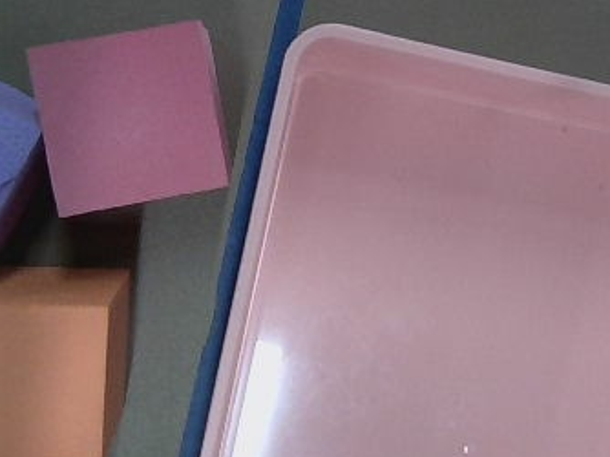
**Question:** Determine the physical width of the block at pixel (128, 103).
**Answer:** Approximately 6.0 cm.

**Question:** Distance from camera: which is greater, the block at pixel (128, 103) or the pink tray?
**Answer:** The pink tray, I'd say.

